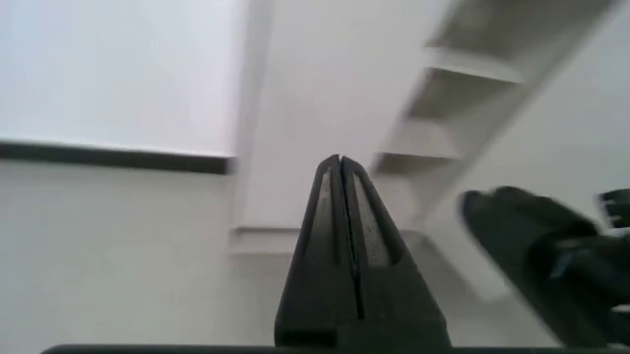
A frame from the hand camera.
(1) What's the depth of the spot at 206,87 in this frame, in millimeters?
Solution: about 720 millimeters
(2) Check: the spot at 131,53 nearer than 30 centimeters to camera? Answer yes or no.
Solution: no
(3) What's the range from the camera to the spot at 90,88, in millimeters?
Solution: about 666 millimeters
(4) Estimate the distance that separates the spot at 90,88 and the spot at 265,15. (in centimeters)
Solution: about 49.5 centimeters
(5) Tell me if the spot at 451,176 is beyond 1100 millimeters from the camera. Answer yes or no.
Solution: no
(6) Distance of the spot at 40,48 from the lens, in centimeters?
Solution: about 59.9 centimeters
